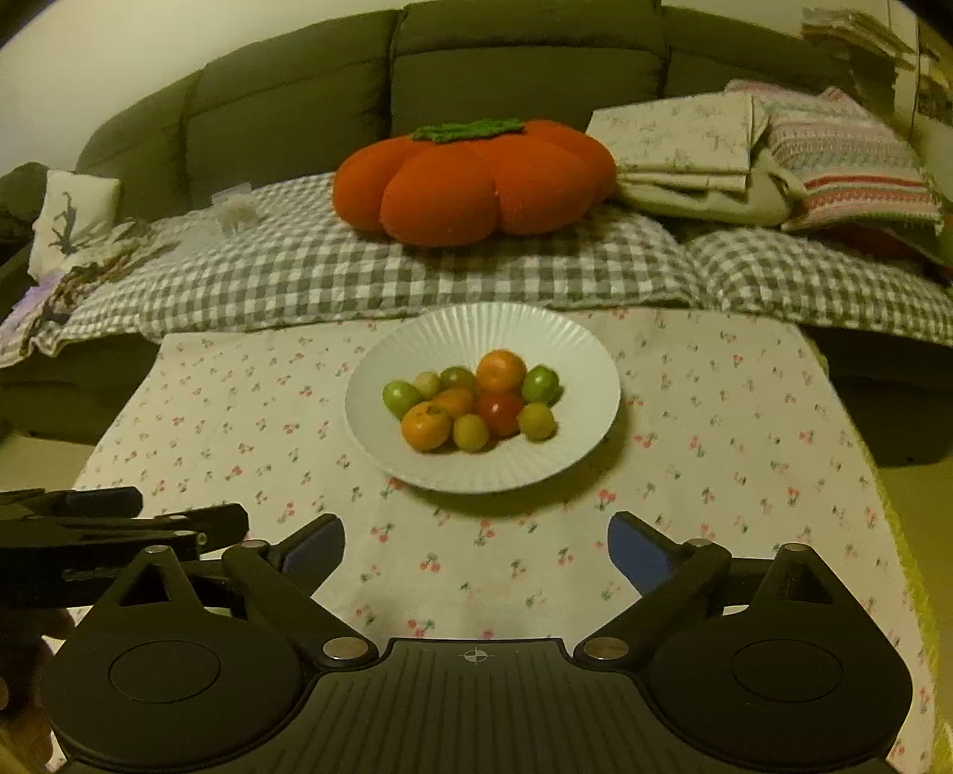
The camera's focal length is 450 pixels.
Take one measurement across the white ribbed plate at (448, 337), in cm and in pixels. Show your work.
Actual size: about 20.9 cm
Opposite edges: (345, 410), (619, 385)
Apparent size = sqrt((619 - 345)^2 + (410 - 385)^2) = 275 px
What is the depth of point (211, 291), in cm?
49.6
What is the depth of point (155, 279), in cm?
53.3
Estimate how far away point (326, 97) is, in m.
0.769
